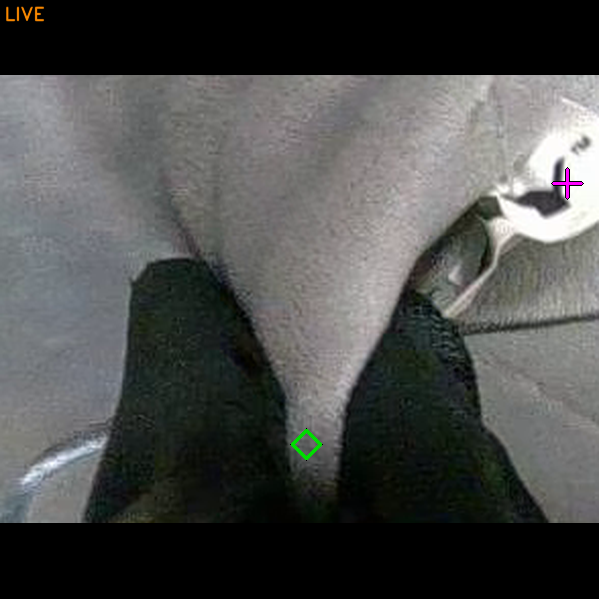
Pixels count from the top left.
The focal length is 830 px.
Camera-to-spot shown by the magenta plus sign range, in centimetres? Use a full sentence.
The spot shown by the magenta plus sign sits about 9.6 cm away.

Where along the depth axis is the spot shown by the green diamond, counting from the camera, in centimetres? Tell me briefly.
The depth is 6.5 cm.

